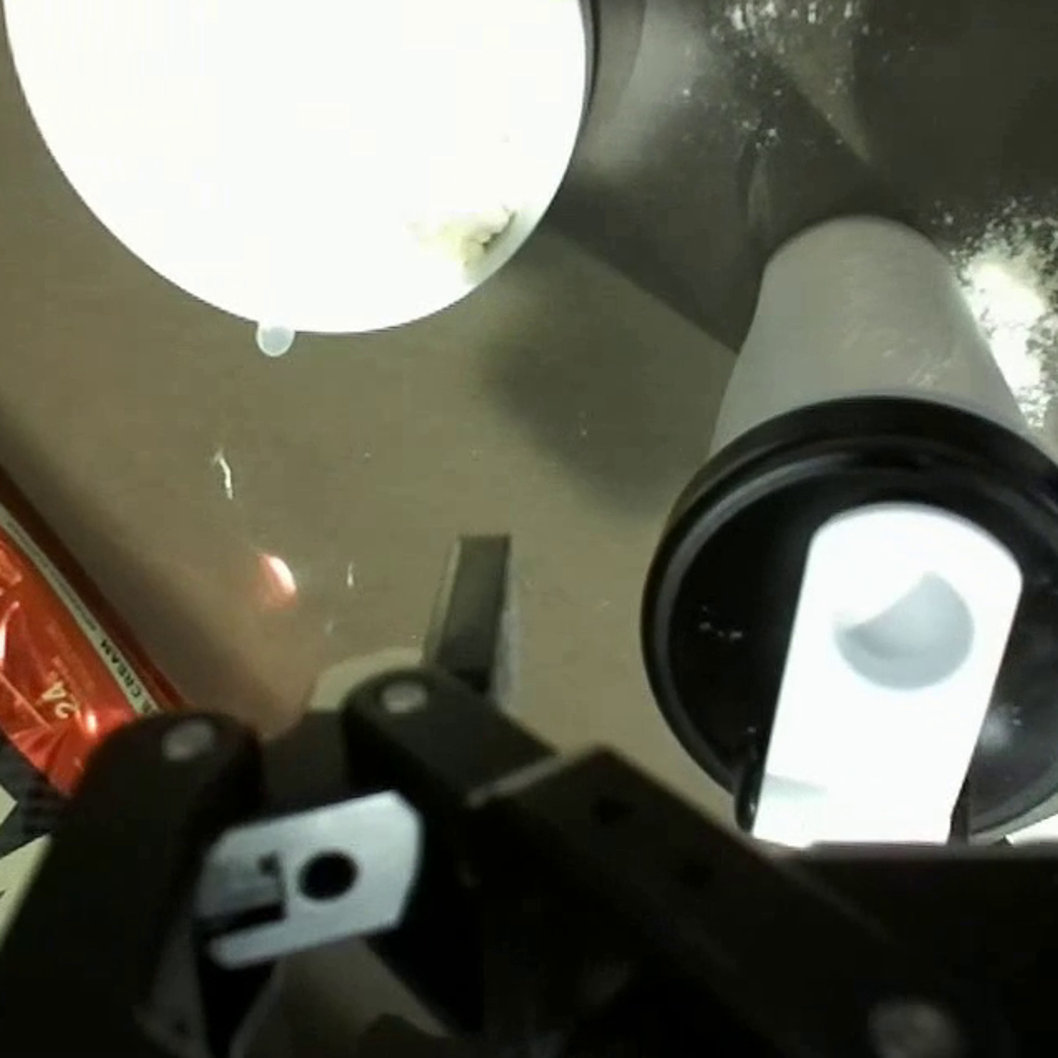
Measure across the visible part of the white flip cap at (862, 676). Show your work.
Real size ≈ 3.5 cm
Edge pixels: (787, 659), (988, 705)
Size in pixels = sqrt((988 - 787)^2 + (705 - 659)^2) = 206 px
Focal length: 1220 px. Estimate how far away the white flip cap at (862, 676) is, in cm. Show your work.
Distance from the camera = focal length * real size / size in pixels = 1220 * 3.5 / 206 = 20.7 cm
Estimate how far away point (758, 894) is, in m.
0.083
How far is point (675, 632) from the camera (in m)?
0.242
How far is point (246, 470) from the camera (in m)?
0.478
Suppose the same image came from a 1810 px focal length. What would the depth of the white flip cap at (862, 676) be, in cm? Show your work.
Distance from the camera = focal length * real size / size in pixels = 1810 * 3.5 / 206 = 30.8 cm
